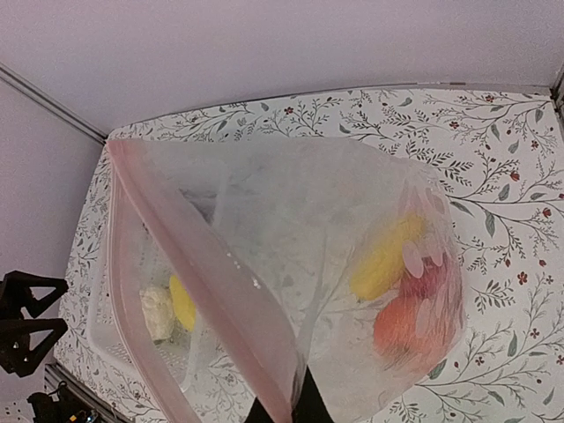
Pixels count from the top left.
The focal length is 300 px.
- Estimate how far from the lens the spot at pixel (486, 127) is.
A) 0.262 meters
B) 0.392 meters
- B) 0.392 meters
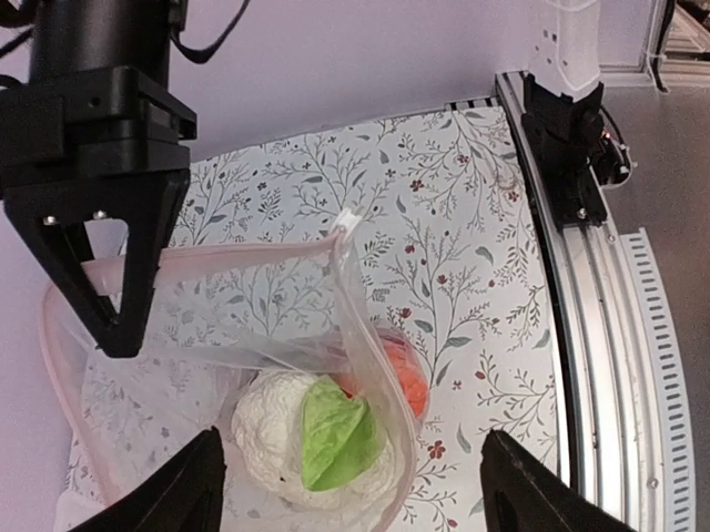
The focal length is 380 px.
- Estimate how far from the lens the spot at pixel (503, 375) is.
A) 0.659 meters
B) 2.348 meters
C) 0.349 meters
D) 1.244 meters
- C) 0.349 meters
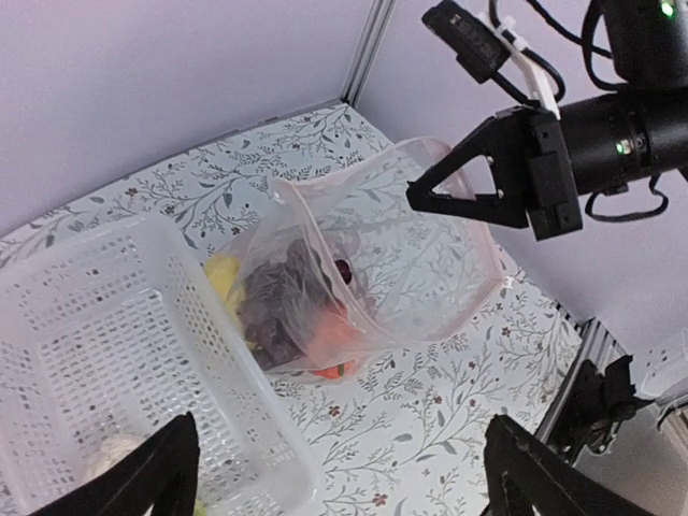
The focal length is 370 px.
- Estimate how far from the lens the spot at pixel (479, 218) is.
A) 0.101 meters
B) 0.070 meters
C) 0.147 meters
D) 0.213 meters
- D) 0.213 meters
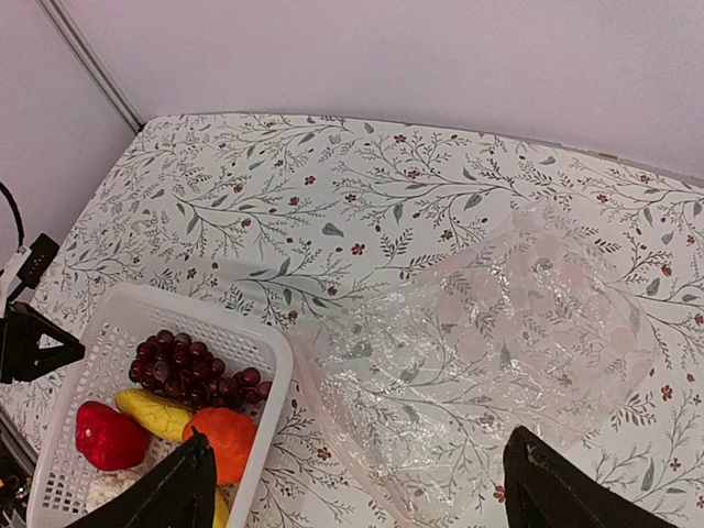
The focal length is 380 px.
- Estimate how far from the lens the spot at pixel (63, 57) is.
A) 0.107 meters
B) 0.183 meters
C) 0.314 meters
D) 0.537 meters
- D) 0.537 meters
